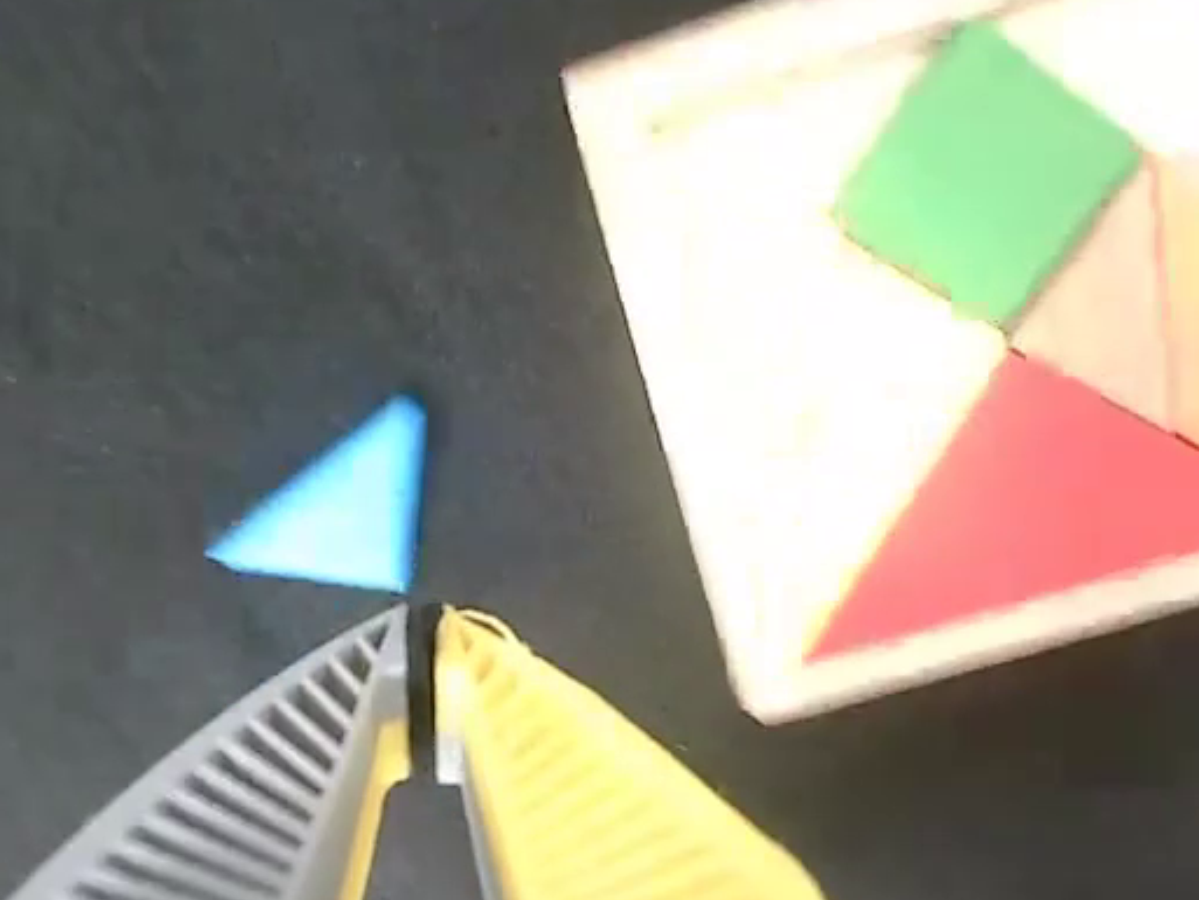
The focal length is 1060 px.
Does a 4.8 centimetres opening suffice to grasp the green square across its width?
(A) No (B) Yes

B

